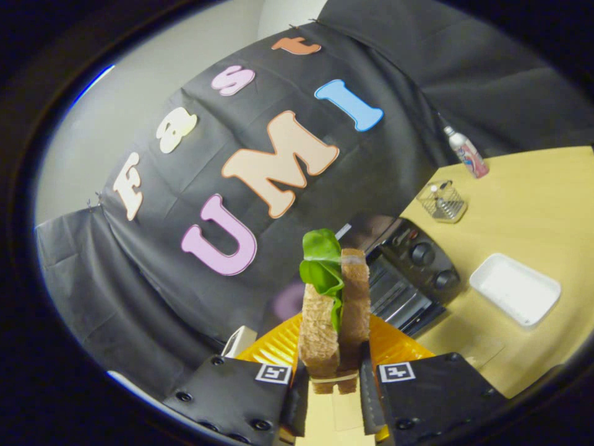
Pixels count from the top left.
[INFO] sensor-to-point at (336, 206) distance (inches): 29
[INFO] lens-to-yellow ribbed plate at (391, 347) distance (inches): 3
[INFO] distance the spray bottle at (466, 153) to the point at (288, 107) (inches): 27
